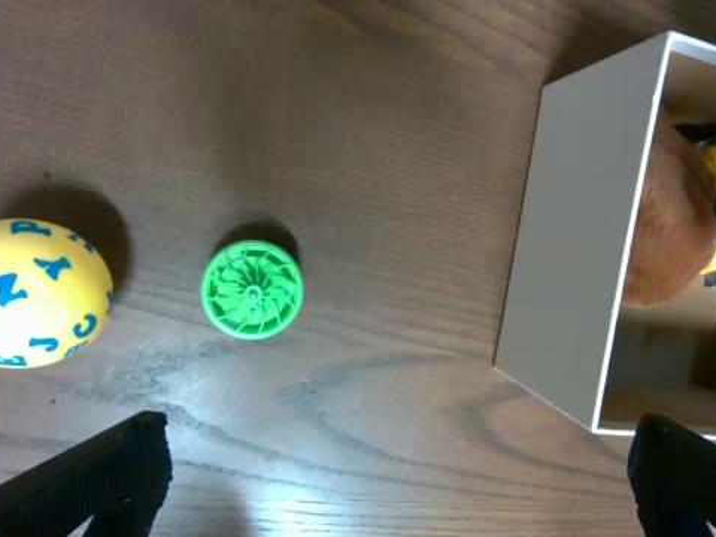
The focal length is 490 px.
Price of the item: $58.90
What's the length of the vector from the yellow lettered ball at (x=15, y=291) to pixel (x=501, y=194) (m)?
0.257 m
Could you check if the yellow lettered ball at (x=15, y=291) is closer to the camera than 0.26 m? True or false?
true
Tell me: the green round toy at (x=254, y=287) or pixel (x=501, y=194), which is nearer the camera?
the green round toy at (x=254, y=287)
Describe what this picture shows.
A yellow ball with blue letters, a small round green object with a finned top, and an open box holding something brown sit on a wooden surface, with black gripper fingers at the bottom edge.
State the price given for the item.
The price given is $58.90.
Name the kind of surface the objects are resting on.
They are resting on a brown surface with a wood grain.
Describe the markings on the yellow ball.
It is marked with blue capital letters.
